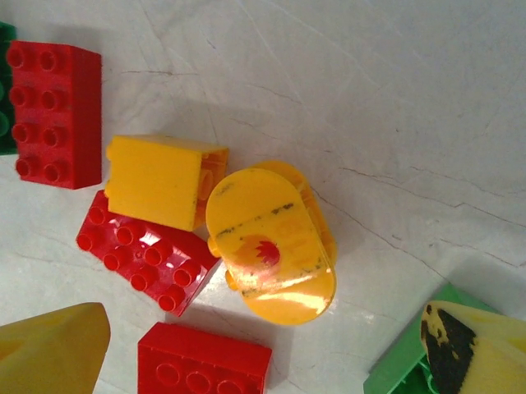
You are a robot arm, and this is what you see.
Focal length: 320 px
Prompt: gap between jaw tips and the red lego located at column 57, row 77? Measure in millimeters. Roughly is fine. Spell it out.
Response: One hundred thirty-four millimetres

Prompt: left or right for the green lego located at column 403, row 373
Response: Right

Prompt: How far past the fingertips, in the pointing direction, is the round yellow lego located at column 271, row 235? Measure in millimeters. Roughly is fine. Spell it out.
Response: Thirty-two millimetres

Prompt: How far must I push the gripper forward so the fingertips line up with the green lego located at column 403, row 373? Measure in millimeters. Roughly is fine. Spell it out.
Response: Sixteen millimetres

